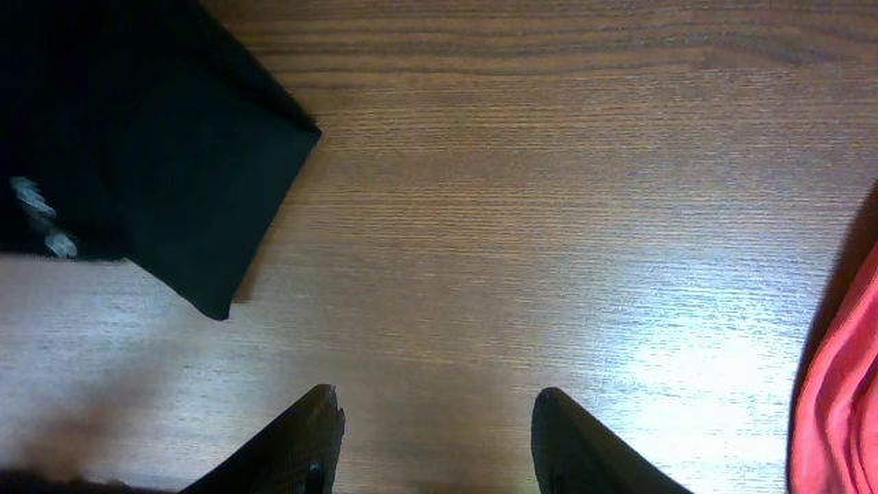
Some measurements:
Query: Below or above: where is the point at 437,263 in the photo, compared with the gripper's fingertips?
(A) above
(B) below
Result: A
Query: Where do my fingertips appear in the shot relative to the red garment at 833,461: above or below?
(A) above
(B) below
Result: A
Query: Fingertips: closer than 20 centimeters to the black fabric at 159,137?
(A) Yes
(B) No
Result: B
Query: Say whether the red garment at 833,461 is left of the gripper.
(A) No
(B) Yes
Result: A
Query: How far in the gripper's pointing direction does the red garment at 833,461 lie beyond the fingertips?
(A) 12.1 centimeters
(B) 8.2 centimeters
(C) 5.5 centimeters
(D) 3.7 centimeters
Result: A
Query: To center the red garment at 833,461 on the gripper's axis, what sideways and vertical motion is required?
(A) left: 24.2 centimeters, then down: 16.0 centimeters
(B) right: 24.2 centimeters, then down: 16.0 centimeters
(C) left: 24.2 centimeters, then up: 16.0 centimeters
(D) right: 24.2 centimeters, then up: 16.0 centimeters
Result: B
